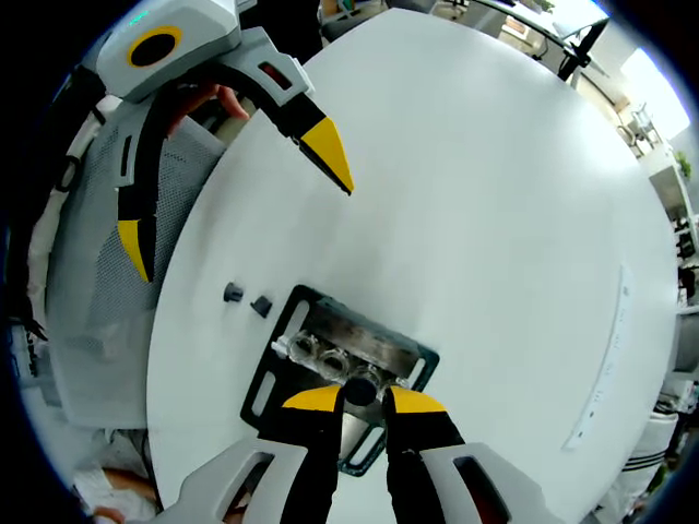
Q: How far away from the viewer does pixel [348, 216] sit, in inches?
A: About 7.9 in.
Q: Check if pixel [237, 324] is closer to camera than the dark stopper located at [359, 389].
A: No.
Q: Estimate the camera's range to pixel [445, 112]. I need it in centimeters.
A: About 20.9 cm.
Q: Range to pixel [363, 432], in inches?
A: About 6.2 in.
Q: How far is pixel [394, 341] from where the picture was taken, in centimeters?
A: About 14.9 cm.
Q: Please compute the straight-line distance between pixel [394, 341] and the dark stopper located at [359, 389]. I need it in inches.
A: About 1.7 in.
